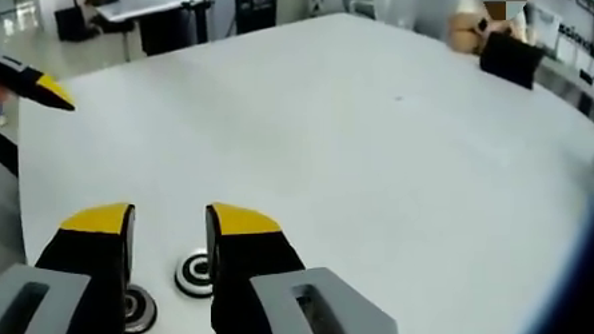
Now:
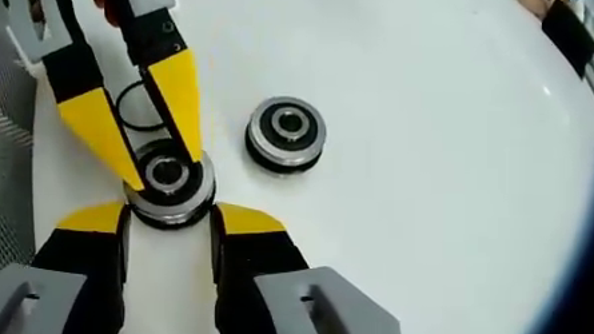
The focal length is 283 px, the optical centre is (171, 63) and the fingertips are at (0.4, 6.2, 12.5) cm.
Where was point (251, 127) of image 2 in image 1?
[177, 274]
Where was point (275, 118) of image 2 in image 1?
[192, 266]
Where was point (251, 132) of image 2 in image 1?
[178, 277]
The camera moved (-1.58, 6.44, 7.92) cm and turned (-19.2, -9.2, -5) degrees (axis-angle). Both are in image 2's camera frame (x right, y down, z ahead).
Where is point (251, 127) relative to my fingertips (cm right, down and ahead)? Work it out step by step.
Same point in image 1: (177, 274)
Lens distortion: too large to triangulate
Estimated depth ≈ 13.6 cm
Right of the camera ≈ 4.0 cm
Down from the camera ≈ 3.2 cm
Offset = (right, down, depth) − fingertips = (4.0, 3.2, 13.6) − (0.4, 6.2, 12.5) = (3.6, -3.0, 1.1) cm
Between the fingers? no
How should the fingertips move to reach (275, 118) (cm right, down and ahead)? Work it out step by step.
Same point in image 1: (192, 266)
Lens distortion: too large to triangulate
Estimated depth ≈ 13.5 cm
Right of the camera ≈ 5.3 cm
Down from the camera ≈ 2.8 cm
Offset = (right, down, depth) − fingertips = (5.3, 2.8, 13.5) − (0.4, 6.2, 12.5) = (4.9, -3.4, 1.0) cm
Between the fingers? no
